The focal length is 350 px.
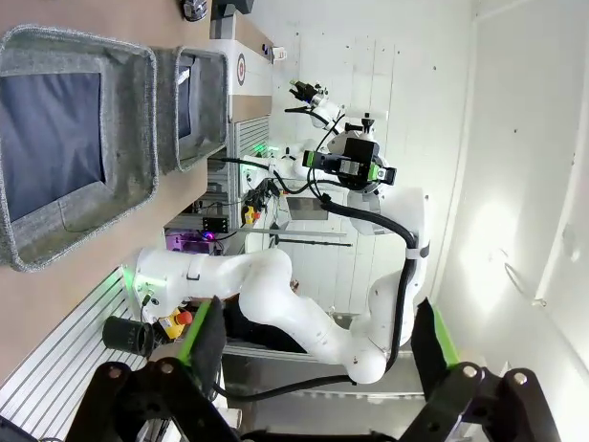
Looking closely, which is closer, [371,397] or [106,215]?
[106,215]

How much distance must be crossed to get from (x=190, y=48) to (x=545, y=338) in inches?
92.56

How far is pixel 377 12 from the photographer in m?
2.814

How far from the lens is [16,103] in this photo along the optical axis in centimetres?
27.0

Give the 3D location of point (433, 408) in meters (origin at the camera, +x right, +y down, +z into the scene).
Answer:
(0.037, 0.051, 0.079)

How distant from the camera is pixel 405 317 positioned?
751mm

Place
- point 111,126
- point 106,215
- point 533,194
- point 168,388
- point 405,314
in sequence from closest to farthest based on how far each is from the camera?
1. point 168,388
2. point 106,215
3. point 111,126
4. point 405,314
5. point 533,194

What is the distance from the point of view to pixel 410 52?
9.550 ft

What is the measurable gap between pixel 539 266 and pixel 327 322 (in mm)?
1846

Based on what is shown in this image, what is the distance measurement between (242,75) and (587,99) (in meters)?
1.964

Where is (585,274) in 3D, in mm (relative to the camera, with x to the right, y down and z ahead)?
(1609, 293, 1419)

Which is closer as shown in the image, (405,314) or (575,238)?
(405,314)

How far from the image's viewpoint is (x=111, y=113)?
1.465 feet

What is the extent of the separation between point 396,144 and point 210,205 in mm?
2022

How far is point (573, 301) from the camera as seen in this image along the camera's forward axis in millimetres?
1501

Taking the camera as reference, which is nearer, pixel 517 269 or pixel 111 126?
pixel 111 126

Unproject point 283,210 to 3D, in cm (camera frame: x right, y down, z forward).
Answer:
(-8.7, -8.0, 276.4)

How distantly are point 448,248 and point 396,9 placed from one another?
8.308 ft

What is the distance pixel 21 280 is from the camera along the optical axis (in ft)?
1.010

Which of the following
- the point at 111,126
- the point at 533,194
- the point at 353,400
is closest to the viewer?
the point at 111,126

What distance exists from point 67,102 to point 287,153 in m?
2.165

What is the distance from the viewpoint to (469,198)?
3.085 m

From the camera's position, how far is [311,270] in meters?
3.707
